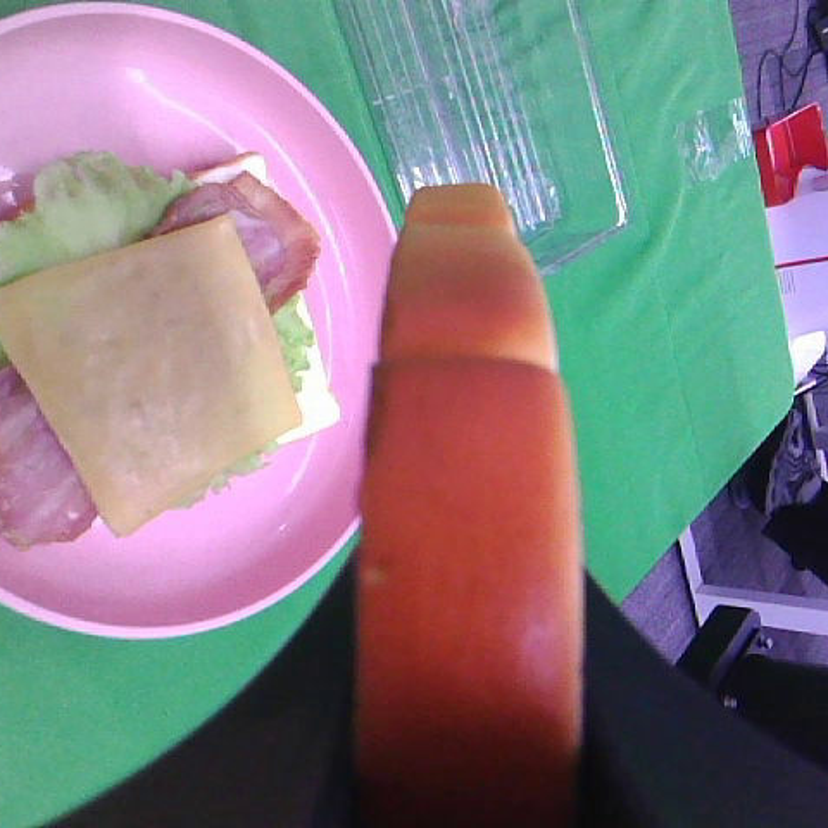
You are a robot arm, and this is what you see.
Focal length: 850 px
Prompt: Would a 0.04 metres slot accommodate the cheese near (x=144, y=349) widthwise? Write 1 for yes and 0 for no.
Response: 0

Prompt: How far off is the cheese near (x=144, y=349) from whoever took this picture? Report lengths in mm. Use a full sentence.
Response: From where the picture was taken, the cheese near (x=144, y=349) is about 269 millimetres away.

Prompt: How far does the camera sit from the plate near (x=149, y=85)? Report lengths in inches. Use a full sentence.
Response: The plate near (x=149, y=85) lies at roughly 11.9 inches from the camera.

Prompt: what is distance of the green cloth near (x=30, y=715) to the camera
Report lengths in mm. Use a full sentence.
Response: The green cloth near (x=30, y=715) appears at a camera distance of 271 millimetres.

